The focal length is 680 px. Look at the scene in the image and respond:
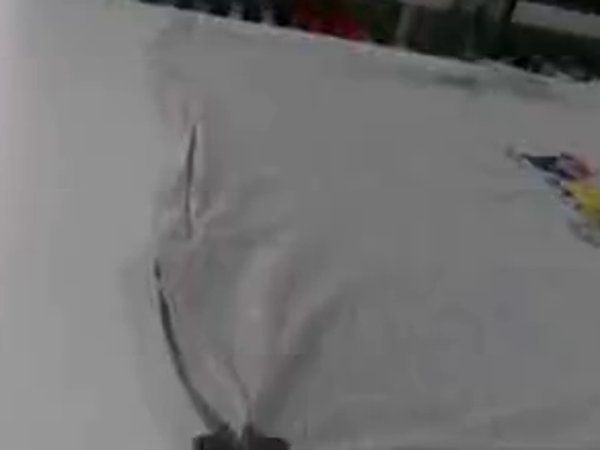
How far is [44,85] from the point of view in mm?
440

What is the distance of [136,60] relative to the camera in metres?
0.515

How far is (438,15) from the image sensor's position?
1508mm

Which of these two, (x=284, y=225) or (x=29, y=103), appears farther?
(x=29, y=103)

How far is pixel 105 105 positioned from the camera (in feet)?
1.430

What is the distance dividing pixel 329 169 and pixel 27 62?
9.00 inches

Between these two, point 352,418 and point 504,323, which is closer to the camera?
point 352,418

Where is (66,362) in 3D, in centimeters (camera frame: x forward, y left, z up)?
(23.9, 8.6, -5.1)

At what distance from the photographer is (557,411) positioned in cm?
28.5

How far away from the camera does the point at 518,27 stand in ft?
5.479

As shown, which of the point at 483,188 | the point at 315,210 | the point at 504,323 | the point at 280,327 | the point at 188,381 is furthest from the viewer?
the point at 483,188

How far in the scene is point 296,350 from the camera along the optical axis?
10.76 inches

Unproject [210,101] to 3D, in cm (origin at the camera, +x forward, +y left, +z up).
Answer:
(47.8, 6.4, 8.5)

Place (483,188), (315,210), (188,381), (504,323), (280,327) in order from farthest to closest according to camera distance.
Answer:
(483,188) > (315,210) > (504,323) > (280,327) > (188,381)

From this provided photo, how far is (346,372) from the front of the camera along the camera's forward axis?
27.1 centimetres

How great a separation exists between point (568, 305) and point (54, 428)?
0.863ft

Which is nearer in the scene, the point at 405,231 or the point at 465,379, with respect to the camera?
the point at 465,379

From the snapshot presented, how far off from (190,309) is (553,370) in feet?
0.528

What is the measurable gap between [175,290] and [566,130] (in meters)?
0.431

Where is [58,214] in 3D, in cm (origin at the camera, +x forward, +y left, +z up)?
(31.9, 11.8, 0.5)

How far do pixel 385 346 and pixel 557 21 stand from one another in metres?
1.340

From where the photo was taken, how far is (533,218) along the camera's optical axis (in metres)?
0.438

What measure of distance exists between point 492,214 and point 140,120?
8.78 inches
